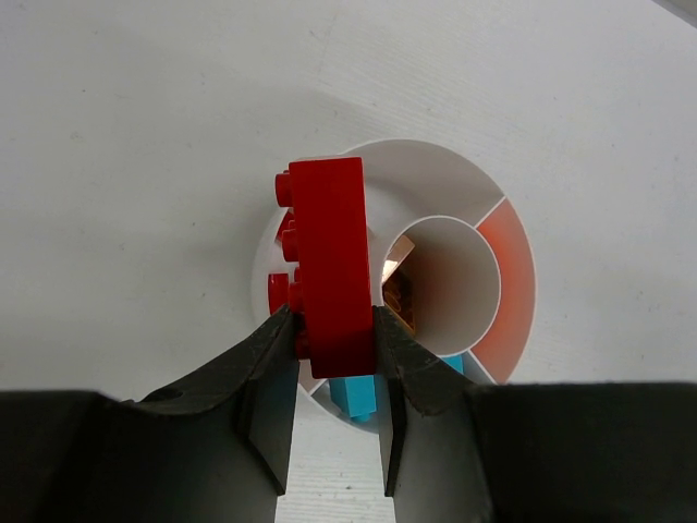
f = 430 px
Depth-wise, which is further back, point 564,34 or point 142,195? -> Point 564,34
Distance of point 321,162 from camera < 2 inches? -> No
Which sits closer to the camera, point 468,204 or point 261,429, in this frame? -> Point 261,429
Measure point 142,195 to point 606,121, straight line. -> 15.6 inches
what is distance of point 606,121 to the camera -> 15.3 inches
